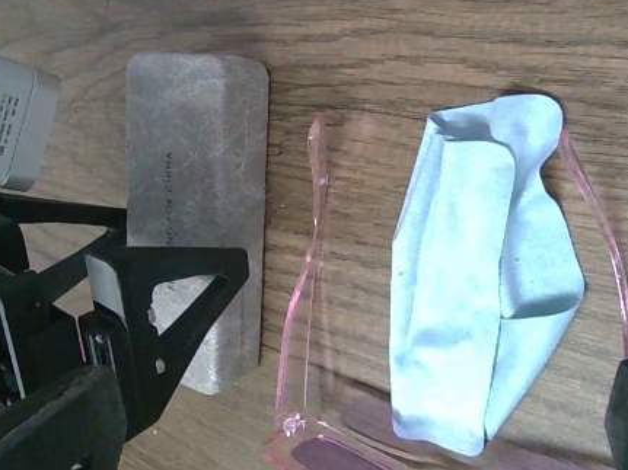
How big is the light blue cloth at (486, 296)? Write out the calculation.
Real span ≈ 13.9 cm
Endpoints: (483, 447), (492, 103)
Apparent span = √((492 − 483)² + (447 − 103)²) = 344 px
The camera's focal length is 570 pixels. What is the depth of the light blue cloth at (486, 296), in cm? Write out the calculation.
Depth = focal length × real span / apparent span = 570 × 13.9 / 344 = 23.0 cm
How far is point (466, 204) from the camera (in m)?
0.214
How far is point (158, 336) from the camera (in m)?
0.204
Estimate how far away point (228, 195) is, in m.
0.253
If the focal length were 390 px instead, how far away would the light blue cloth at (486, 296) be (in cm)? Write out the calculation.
Depth = focal length × real span / apparent span = 390 × 13.9 / 344 = 15.8 cm
